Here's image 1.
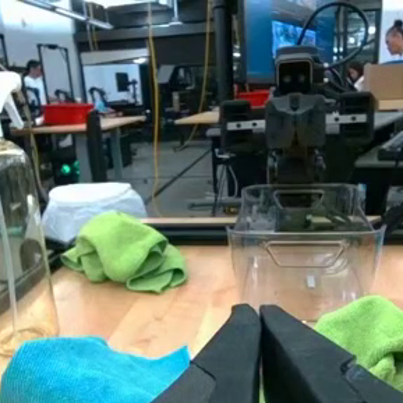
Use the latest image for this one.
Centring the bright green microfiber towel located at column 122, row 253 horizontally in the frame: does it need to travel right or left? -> right
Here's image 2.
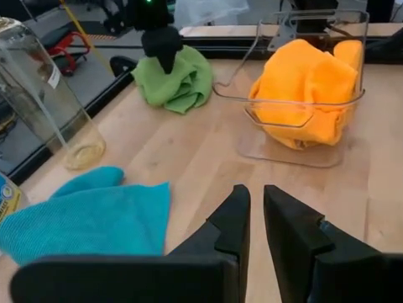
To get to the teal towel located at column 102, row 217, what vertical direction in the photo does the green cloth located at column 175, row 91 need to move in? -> down
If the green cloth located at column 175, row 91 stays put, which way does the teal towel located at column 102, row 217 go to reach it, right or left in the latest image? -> right
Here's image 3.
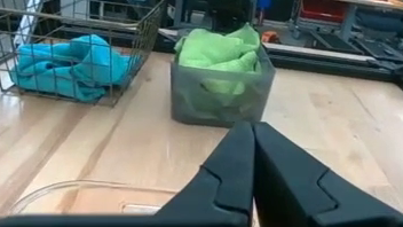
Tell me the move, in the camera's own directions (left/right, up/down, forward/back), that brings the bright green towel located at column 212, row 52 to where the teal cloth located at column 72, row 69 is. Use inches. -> left 7.2, down 1.0, back 1.6
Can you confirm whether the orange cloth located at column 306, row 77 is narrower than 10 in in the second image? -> yes
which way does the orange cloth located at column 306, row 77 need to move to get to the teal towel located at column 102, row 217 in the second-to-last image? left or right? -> left
